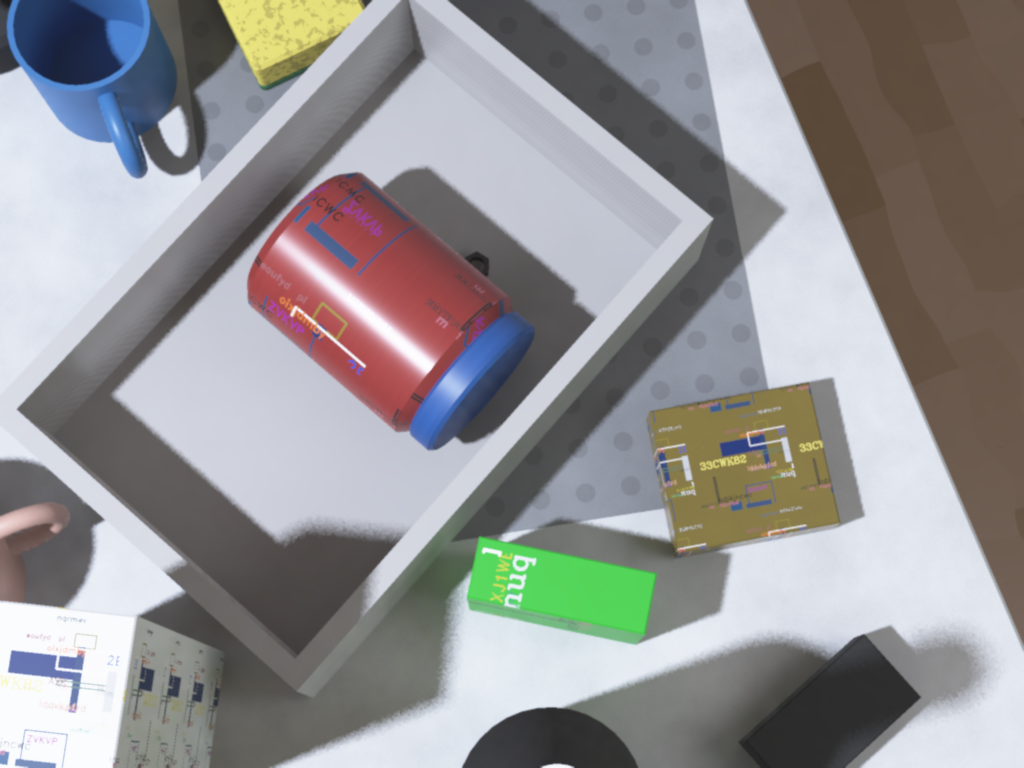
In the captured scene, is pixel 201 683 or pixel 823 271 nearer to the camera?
pixel 201 683

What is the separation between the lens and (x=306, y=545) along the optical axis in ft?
3.091

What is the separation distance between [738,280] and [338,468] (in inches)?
9.06

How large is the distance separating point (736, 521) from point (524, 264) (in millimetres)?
175

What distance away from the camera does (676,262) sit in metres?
0.904

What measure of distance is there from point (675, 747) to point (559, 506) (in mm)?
134

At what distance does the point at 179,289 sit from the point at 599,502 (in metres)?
0.242

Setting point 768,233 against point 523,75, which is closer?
point 523,75

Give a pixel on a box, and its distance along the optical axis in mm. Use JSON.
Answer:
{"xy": [742, 470], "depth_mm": 927}

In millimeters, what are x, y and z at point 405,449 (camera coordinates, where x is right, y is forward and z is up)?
(-54, 952, -34)

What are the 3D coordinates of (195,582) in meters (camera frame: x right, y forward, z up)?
(-0.147, 0.866, -0.092)

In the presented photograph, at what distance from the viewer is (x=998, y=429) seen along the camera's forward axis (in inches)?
62.28

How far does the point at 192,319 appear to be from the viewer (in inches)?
38.03

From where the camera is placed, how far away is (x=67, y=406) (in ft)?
3.084

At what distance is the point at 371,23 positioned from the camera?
3.027 feet

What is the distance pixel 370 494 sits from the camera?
947mm

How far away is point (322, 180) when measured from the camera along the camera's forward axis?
3.219ft
